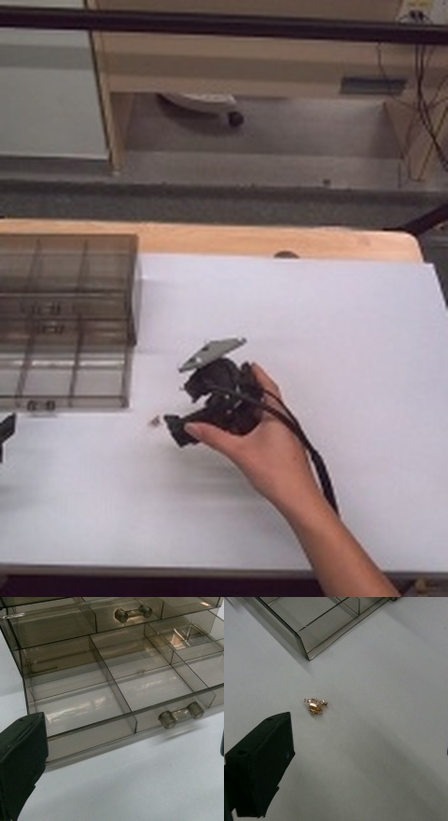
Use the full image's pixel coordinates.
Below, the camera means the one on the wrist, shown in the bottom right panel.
measured distance the small gold trinket @ x=314, y=706 to the point at x=411, y=764:
81 mm.
z offset the point at x=264, y=707 from the point at x=424, y=793:
33 mm.
the point at x=349, y=766 camera distance:
139 mm.
the point at x=418, y=608 → the point at x=404, y=761 length:
146 mm.
viewer distance to the point at x=404, y=761:
137 mm.
far object the point at x=288, y=799 vs the point at x=418, y=608:
The point at x=418, y=608.
lens-to-small gold trinket @ x=314, y=706 distance:
155 mm.
range to the point at x=411, y=764:
136 mm.
